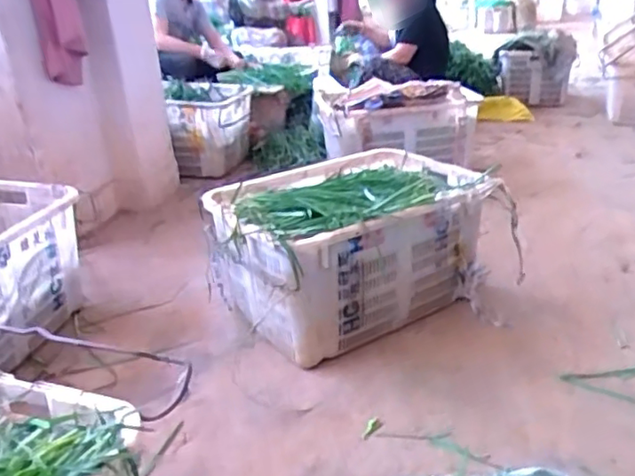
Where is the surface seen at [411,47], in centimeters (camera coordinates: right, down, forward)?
(41.3, -83.6, 267.6)

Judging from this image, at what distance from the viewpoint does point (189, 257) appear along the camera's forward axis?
195.0 centimetres

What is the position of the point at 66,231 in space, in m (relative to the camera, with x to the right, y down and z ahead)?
(-0.626, -0.017, 1.577)

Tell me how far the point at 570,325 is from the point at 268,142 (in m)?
1.57

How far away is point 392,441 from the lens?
1181 mm

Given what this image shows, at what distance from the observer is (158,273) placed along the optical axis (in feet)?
6.24

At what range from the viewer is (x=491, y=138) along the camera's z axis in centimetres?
267.2

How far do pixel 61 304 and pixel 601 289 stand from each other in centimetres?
139.2

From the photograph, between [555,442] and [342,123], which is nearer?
[555,442]

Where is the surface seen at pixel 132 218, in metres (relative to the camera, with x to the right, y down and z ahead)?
(-0.634, -0.069, 2.161)

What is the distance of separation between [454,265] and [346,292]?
29.8cm

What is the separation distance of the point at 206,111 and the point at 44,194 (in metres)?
0.85

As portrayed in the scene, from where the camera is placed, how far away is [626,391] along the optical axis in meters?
1.24

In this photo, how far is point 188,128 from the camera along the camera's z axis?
95.58 inches

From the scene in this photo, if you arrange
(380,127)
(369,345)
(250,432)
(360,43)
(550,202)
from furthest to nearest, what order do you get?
(360,43), (380,127), (550,202), (369,345), (250,432)

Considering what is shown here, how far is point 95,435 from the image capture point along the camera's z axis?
0.78 meters

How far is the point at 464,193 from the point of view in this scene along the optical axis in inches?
55.33

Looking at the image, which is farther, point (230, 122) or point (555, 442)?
point (230, 122)

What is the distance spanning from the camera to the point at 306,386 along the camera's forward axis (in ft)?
4.42

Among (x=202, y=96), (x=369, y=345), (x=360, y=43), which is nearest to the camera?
(x=369, y=345)

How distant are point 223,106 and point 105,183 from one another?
53.1 centimetres

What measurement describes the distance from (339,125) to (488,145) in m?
0.74

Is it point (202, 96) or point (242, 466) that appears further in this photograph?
point (202, 96)
